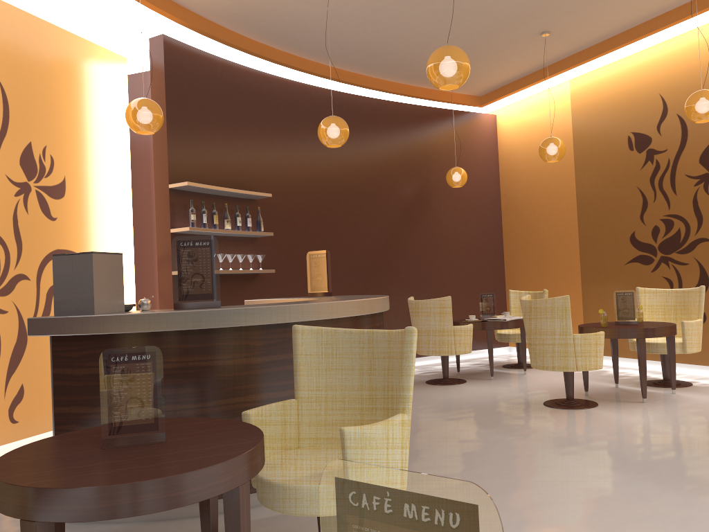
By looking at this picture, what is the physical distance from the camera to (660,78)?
7.27m

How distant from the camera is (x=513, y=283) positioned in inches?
377

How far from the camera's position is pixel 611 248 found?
7945 millimetres

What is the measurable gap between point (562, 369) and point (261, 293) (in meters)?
3.46

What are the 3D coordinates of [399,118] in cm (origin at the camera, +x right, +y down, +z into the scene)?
(66, -213, 887)

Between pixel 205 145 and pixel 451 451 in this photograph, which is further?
pixel 205 145

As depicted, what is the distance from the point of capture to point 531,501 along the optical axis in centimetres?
326

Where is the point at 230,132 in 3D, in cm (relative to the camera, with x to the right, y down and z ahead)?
(-139, -150, 693)

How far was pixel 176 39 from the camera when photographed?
6.32 meters

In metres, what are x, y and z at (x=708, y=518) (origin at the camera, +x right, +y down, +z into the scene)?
(1.69, 1.21, 2.93)

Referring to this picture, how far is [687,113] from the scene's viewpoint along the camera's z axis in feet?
18.0

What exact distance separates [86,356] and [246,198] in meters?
4.03

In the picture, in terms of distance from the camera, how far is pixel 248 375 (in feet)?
11.0

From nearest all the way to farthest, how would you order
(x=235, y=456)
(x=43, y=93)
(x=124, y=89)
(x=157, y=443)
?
(x=235, y=456), (x=157, y=443), (x=43, y=93), (x=124, y=89)

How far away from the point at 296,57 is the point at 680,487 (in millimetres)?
6072

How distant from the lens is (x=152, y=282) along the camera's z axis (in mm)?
7115

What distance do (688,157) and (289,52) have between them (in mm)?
4776

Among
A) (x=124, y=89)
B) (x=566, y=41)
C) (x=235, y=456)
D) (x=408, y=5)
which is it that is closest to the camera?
(x=235, y=456)

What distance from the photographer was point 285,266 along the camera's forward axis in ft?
24.5

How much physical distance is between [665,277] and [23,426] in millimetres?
6954

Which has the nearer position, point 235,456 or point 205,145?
point 235,456

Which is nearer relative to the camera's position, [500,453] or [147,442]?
[147,442]

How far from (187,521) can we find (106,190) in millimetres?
4173
